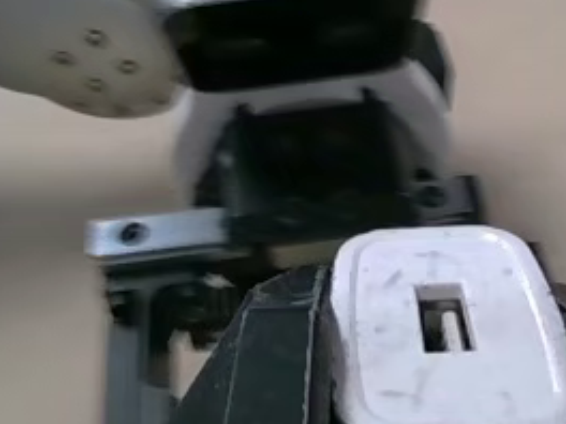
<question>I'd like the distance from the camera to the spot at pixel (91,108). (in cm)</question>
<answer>About 25.0 cm</answer>
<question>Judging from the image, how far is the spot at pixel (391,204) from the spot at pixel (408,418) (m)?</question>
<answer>About 0.098 m</answer>
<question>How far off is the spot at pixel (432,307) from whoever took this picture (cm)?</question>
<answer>About 8.3 cm</answer>
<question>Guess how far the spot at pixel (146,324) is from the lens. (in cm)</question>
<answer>About 16.2 cm</answer>
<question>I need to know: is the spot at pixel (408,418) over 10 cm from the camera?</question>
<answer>No</answer>
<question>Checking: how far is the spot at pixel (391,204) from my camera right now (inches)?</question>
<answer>About 6.4 in</answer>
